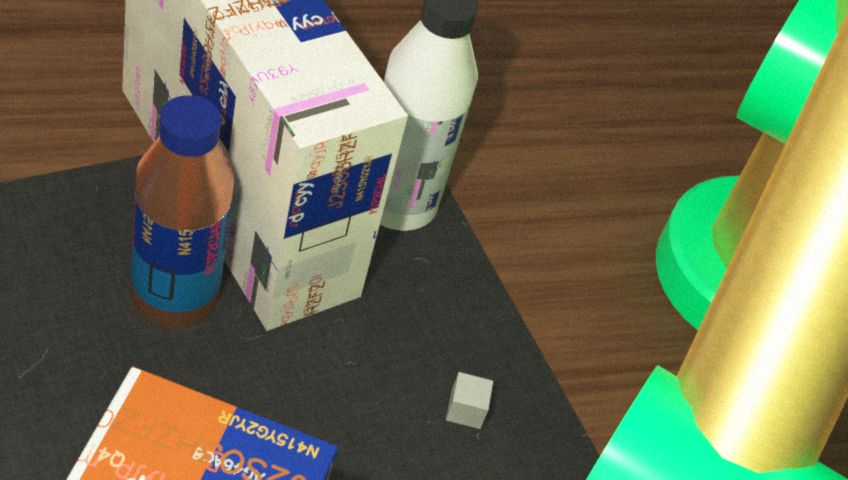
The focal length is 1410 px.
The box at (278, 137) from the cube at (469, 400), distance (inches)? 7.3 inches.
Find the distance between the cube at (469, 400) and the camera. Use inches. 30.7 inches.
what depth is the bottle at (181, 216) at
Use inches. 28.5 inches.
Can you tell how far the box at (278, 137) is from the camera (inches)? 27.9 inches.
